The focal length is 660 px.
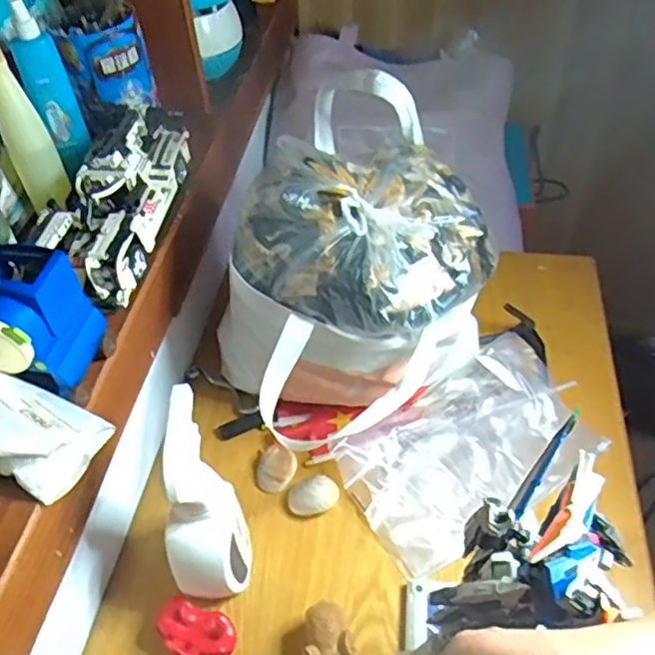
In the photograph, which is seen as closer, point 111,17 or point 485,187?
point 111,17

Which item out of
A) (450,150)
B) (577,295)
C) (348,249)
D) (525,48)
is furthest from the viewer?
(525,48)

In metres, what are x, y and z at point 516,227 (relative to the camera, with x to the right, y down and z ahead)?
(0.329, -0.175, 1.149)

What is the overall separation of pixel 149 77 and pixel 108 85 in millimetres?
51

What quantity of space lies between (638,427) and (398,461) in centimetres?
116.7

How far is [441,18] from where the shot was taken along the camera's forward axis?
120.5 centimetres

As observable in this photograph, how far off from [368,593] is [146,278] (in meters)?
0.382

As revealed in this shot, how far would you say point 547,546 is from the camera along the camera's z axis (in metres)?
0.346

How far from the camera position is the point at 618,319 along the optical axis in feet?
5.936

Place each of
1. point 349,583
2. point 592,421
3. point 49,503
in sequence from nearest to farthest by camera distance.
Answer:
1. point 49,503
2. point 349,583
3. point 592,421

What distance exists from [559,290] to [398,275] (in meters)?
0.417

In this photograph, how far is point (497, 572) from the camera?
0.394 metres

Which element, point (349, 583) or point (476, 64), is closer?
point (349, 583)

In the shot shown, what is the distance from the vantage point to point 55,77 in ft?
2.179

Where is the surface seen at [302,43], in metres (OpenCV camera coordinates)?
(-0.041, -0.453, 1.053)

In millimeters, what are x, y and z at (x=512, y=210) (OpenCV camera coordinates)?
(320, -202, 1138)

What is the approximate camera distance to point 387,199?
64.8cm

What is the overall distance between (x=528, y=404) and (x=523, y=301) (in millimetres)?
181

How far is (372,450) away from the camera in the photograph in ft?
2.300

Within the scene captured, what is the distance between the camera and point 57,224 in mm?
630

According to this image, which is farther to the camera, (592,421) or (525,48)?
(525,48)

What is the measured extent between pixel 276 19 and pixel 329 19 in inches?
6.93

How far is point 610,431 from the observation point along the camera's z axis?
2.501 ft
